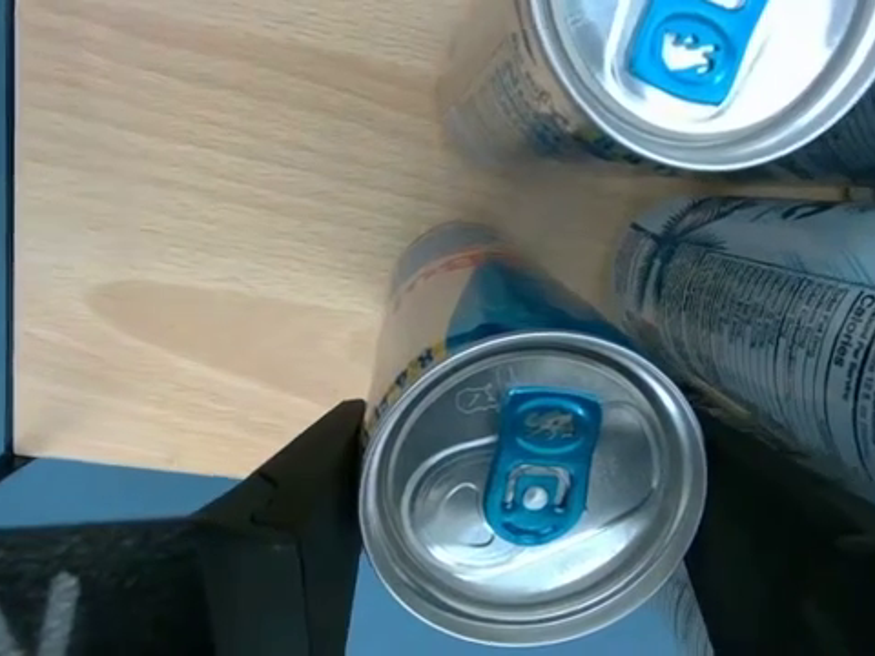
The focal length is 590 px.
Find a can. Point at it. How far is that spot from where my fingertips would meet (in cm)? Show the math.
Where the fingertips would meet: pixel (528, 428), depth ≈ 10.9 cm
Can: pixel (531, 480), depth ≈ 8.5 cm
Forward = object depth - fingertip depth = 8.5 - 10.9 = -2.4 cm
Right of the fingertips ≈ -0.2 cm
Down from the fingertips ≈ 0.3 cm
Distance = √(forward² + right² + down²) = √((-2.4)² + (-0.2)² + 0.3²) = 2.4 cm
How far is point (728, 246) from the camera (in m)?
0.147
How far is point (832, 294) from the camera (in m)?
0.107
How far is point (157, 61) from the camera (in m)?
0.191
